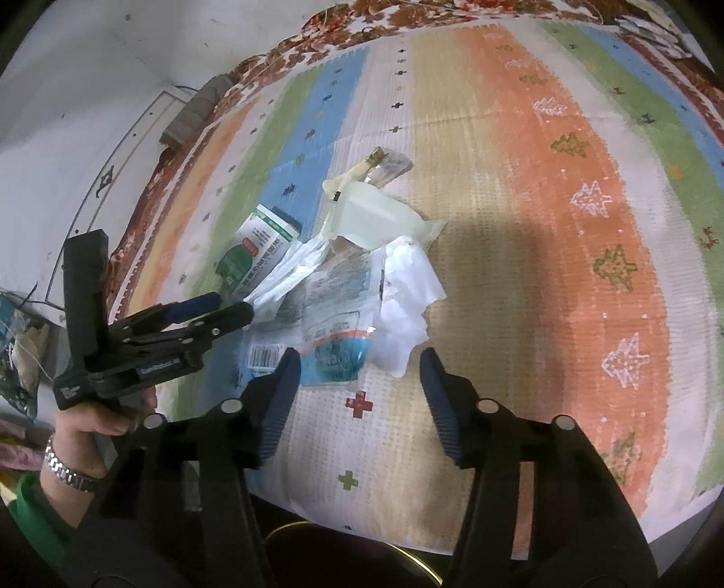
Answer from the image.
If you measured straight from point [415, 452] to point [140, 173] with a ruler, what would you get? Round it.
130 cm
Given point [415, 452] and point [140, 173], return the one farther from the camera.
point [140, 173]
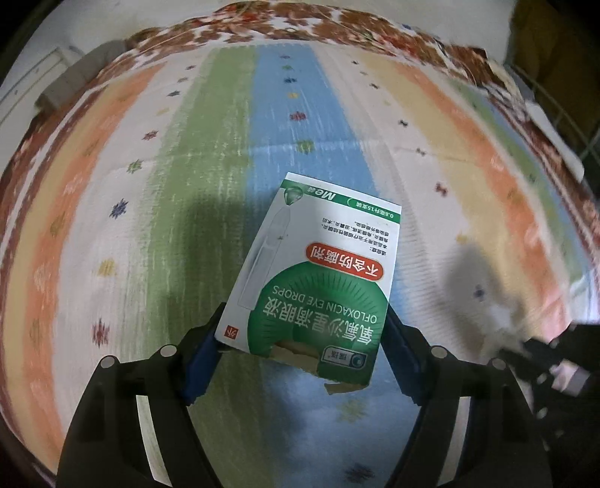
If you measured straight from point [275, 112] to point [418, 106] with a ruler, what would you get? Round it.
25 cm
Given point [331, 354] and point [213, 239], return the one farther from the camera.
point [213, 239]
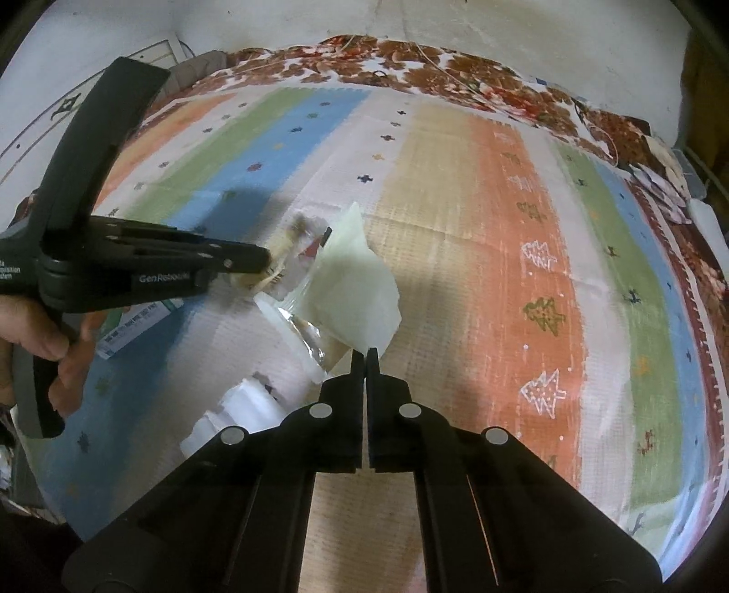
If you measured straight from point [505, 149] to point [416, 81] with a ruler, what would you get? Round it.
37 cm
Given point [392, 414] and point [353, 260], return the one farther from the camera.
point [353, 260]
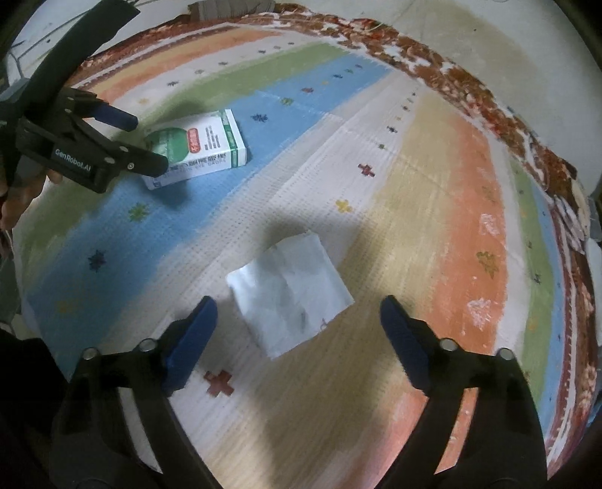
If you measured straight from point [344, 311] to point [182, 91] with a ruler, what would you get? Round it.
37 cm
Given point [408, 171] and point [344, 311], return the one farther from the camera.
point [408, 171]
